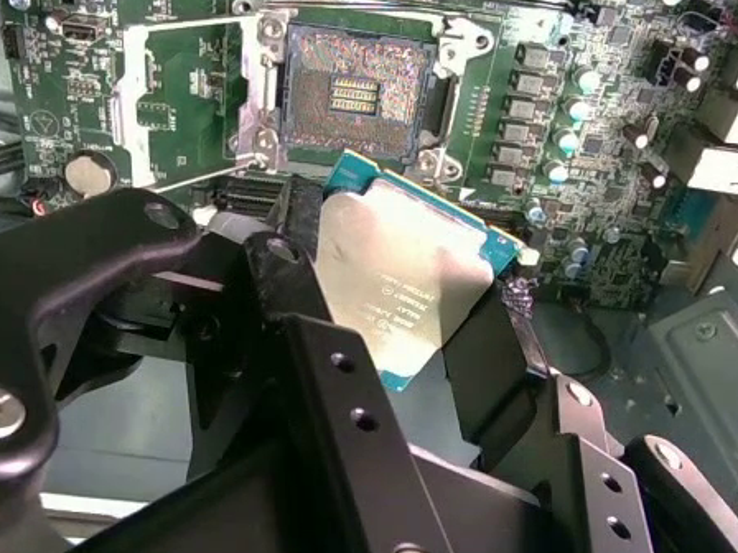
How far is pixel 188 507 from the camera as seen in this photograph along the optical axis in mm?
65

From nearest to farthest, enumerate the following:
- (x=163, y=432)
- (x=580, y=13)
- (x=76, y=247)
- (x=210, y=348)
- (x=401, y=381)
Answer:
(x=76, y=247) < (x=210, y=348) < (x=401, y=381) < (x=580, y=13) < (x=163, y=432)

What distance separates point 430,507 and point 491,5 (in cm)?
22.8

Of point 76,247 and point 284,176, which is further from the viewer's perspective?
point 284,176

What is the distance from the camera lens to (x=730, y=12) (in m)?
0.253

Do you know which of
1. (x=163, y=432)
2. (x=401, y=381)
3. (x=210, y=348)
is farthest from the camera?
(x=163, y=432)

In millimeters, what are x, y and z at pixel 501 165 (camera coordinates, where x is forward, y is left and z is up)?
(290, -58, 49)

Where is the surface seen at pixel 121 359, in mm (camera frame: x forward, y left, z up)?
(108, 42, -14)

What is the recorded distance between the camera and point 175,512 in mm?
64

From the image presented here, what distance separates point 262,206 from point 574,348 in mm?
158

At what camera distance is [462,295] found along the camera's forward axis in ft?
0.486

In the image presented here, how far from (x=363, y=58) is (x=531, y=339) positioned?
0.168 m

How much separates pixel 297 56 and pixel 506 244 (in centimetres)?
15.4

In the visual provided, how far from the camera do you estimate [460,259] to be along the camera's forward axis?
5.66 inches

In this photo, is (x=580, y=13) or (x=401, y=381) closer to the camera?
(x=401, y=381)

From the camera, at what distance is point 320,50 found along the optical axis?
10.26 inches

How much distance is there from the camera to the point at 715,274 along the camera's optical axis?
0.925ft

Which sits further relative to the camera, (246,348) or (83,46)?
(83,46)

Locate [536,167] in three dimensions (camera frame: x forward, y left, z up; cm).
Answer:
(29.1, -7.4, 4.8)

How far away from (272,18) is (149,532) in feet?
0.751

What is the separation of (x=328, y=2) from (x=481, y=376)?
17.5cm

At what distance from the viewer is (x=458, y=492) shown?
0.277 ft

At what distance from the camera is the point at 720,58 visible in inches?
10.30
